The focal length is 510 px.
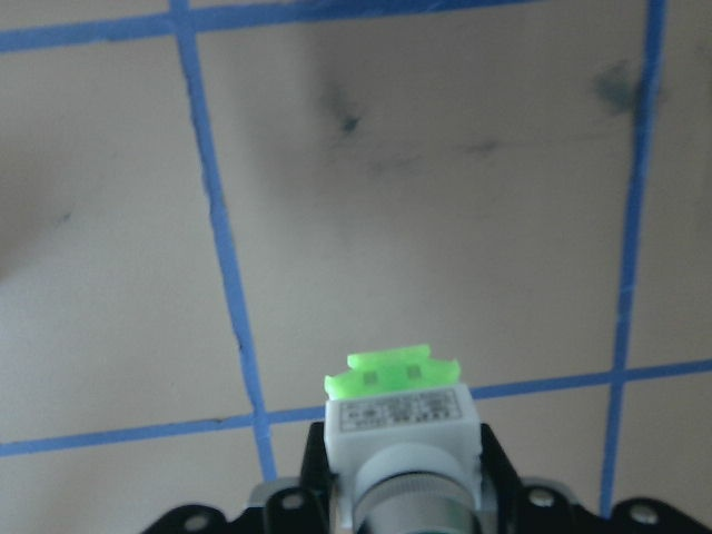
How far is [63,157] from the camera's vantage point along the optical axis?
0.277 metres

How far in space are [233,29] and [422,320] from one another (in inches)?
7.73

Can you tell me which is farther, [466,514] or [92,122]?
[92,122]

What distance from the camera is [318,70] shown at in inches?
10.58

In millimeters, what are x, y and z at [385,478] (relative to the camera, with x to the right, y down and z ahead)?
(6, 53, 126)

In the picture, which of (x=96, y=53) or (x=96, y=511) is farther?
(x=96, y=511)

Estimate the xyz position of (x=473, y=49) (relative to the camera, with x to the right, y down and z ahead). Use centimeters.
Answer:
(5.8, -11.2, 26.9)

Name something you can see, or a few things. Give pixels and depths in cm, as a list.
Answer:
- button [403,428]: 13.1 cm

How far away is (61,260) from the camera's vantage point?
297 millimetres

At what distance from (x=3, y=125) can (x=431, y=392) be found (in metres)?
0.266

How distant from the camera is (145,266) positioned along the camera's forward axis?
0.988ft

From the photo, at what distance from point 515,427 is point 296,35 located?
0.286 meters

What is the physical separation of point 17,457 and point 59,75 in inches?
9.96

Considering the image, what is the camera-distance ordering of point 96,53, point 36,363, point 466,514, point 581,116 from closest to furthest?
1. point 466,514
2. point 96,53
3. point 581,116
4. point 36,363

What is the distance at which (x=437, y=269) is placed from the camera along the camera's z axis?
0.312 metres

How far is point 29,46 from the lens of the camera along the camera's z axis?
0.257 meters

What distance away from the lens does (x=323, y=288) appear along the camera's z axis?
31.2 cm

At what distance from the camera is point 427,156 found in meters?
0.288
